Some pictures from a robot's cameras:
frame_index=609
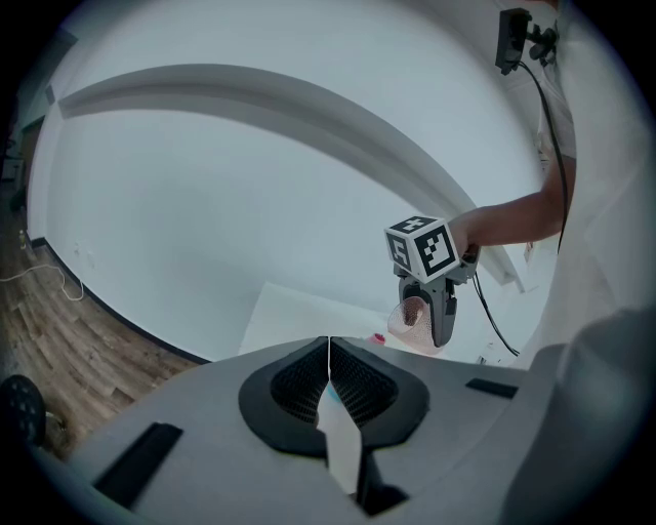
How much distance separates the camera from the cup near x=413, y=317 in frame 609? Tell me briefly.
Close to 24.5 centimeters.
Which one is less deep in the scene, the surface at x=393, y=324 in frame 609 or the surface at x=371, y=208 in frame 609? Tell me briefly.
The surface at x=393, y=324 in frame 609 is closer to the camera.
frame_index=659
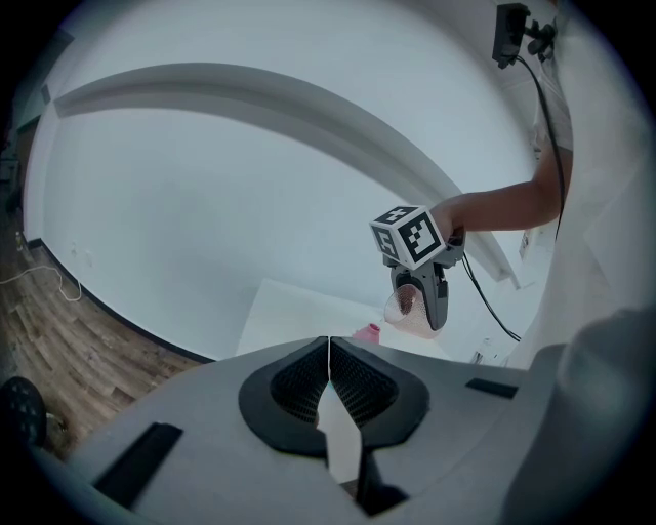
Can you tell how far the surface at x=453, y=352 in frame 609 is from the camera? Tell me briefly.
I'd say 115.9 centimeters.
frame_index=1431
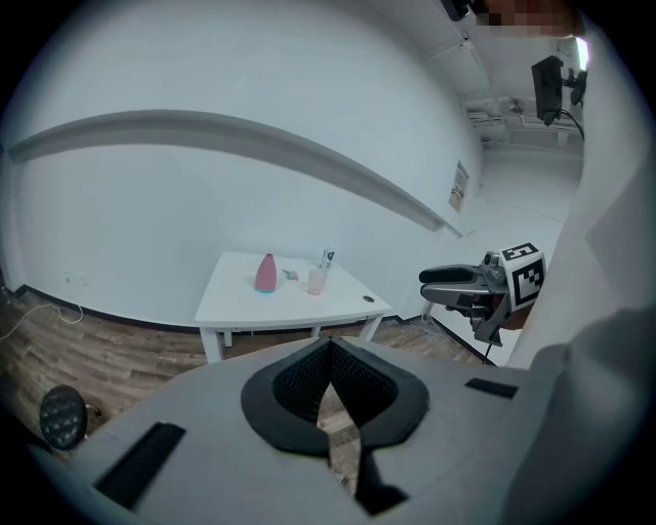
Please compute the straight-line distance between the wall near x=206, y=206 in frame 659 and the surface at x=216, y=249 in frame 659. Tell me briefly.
Roughly 17.5 centimeters.
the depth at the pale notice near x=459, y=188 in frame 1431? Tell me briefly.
I'd estimate 149.6 centimeters.
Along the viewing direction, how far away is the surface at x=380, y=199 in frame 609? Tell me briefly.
Roughly 63.2 centimeters.
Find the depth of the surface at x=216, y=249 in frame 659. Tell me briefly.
It's 55.3 centimeters away.
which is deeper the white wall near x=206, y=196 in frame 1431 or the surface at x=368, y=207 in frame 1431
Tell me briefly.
Probably the surface at x=368, y=207 in frame 1431.
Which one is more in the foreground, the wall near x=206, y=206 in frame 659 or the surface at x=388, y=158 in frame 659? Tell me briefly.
The wall near x=206, y=206 in frame 659 sits closer.
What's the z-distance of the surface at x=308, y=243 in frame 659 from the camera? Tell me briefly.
Estimated at 63.1 centimeters.
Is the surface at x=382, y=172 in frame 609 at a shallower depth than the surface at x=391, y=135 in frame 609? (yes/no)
No
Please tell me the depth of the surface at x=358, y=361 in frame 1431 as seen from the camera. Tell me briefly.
Its depth is about 7.6 centimeters.
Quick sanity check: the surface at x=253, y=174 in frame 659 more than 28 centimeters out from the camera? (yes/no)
Yes
